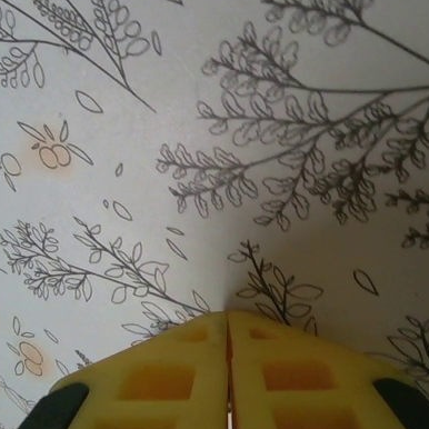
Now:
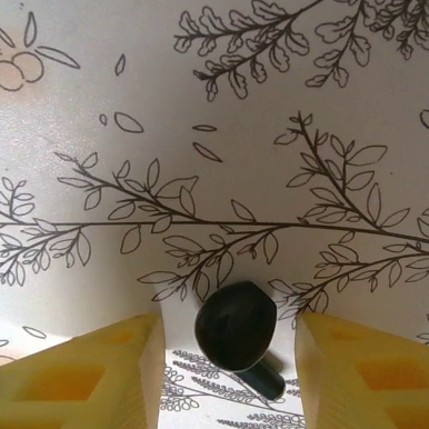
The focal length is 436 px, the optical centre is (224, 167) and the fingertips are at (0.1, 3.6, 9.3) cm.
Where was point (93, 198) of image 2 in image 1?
[96, 256]
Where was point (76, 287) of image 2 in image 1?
[80, 314]
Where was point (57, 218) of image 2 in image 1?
[71, 261]
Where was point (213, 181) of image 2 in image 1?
[180, 272]
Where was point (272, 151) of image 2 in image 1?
[226, 264]
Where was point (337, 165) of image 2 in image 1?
[278, 291]
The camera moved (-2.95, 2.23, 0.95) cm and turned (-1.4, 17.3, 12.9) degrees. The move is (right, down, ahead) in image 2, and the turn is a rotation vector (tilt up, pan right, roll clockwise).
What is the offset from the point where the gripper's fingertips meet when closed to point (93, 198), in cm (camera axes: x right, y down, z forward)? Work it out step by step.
Match in image 1: (96, 256)
Lens distortion: small
Without the rotation = (96, 256) rotated by (1.4, -17.3, -12.9) degrees = (-37, 303)
Shift in x = -37 − 93 = -130 px
Pixels from centre = -37 − 224 = -261 px
Depth = (focal length × move right − pixels from centre × move ahead) ÷ shift = (436 × (-2.95) − (-261) × 0.95) ÷ (-130) = (-1286.2 − (-247.95)) ÷ (-130) = -1038.25 ÷ (-130) = 8.0 cm
Right of the camera = (x − centre x) × depth ÷ focal length = (93 − 224) × 8.0 ÷ 436 = -2.4 cm
Down from the camera = (y − centre y) × depth ÷ focal length = (198 − 167) × 8.0 ÷ 436 = 0.6 cm
From the fingertips = (right, down, depth) − fingertips = (-2.4, 0.6, 8.0) − (0.1, 3.6, 9.3) = (-2.5, -3.0, -1.3) cm
Would closing now pinch that exact spot? no
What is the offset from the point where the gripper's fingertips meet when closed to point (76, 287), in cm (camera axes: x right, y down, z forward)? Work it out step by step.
Match in image 1: (80, 314)
Lens distortion: small
Without the rotation = (80, 314) rotated by (1.4, -17.3, -12.9) degrees = (-40, 372)
Shift in x = -40 − 76 = -116 px
Pixels from centre = -40 − 224 = -264 px
Depth = (focal length × move right − pixels from centre × move ahead) ÷ shift = (436 × (-2.95) − (-264) × 0.95) ÷ (-116) = (-1286.2 − (-250.8)) ÷ (-116) = -1035.4 ÷ (-116) = 8.9 cm
Right of the camera = (x − centre x) × depth ÷ focal length = (76 − 224) × 8.9 ÷ 436 = -3.0 cm
Down from the camera = (y − centre y) × depth ÷ focal length = (287 − 167) × 8.9 ÷ 436 = 2.4 cm
From the fingertips = (right, down, depth) − fingertips = (-3.0, 2.4, 8.9) − (0.1, 3.6, 9.3) = (-3.1, -1.2, -0.4) cm
Would closing now pinch that exact spot? maybe
